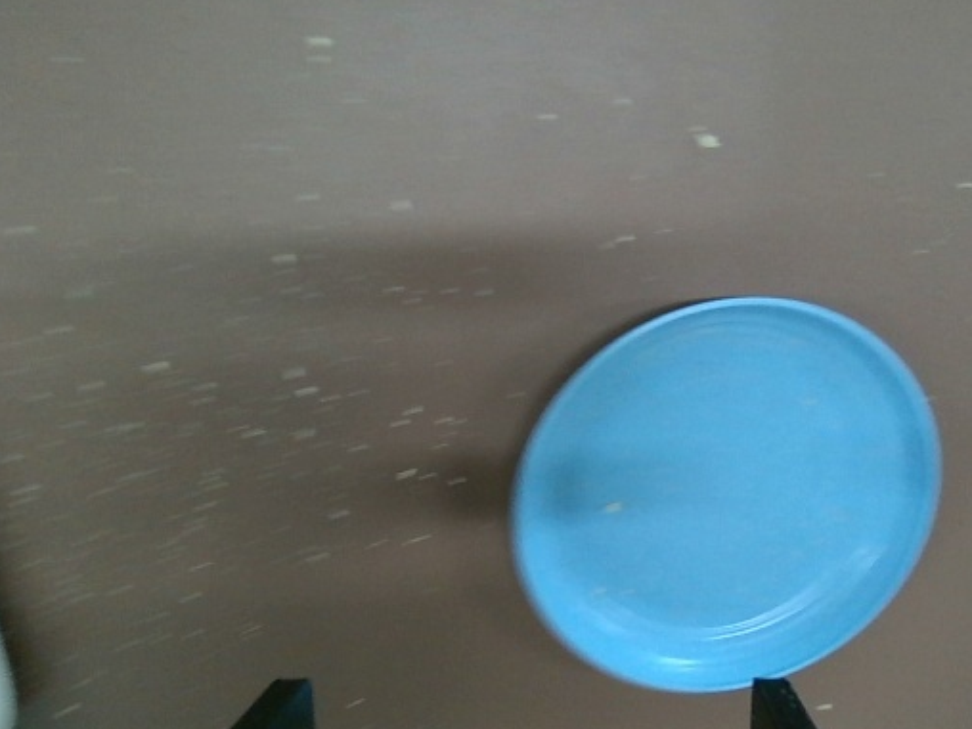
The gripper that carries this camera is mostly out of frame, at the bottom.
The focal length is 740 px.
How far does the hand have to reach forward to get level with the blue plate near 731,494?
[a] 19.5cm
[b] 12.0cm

[a] 19.5cm

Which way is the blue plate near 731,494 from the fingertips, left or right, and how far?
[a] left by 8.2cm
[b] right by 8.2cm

[b] right by 8.2cm

